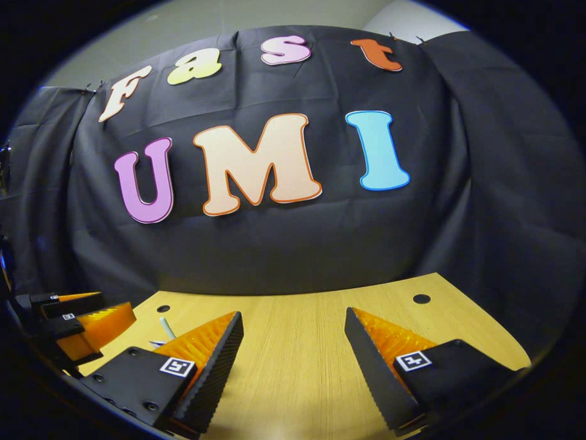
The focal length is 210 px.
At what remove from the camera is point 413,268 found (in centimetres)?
59.5

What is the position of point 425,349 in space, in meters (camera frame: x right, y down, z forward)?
(0.065, 0.071, 0.063)

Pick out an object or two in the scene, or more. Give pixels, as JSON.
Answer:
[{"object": "toothbrush", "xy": [166, 327]}]

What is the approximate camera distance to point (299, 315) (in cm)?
48.7

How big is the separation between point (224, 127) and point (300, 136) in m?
0.236

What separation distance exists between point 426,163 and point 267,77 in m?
0.614

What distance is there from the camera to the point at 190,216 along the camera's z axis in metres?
0.598

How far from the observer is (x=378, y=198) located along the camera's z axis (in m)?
0.557

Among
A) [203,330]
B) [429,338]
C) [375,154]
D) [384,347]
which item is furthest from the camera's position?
[375,154]

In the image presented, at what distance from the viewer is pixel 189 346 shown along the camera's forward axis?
0.268ft

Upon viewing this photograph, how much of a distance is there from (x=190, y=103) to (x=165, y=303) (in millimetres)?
817

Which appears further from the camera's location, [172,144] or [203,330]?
[172,144]

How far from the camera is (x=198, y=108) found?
53.8 cm

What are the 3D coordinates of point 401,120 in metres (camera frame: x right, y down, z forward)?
(0.357, -0.376, 0.525)

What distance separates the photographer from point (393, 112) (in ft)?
1.715

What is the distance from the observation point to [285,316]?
49.1 cm

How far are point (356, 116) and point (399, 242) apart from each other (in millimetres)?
465
